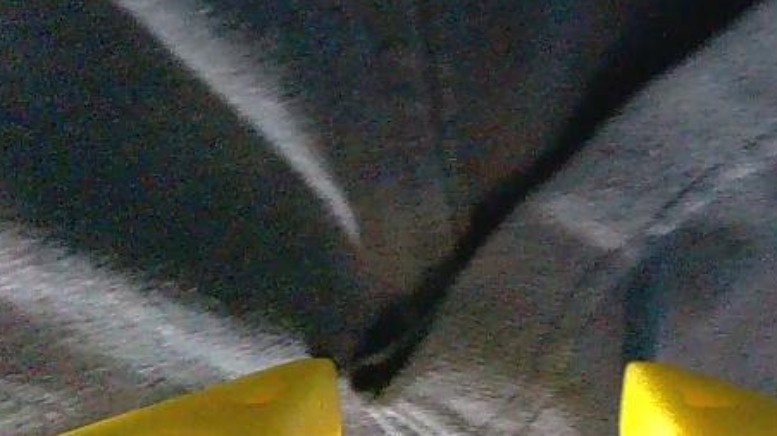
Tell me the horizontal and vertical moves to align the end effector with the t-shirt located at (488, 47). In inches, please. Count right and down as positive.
[0.0, -1.9]

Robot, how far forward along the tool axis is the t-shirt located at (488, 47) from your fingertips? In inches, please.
0.2

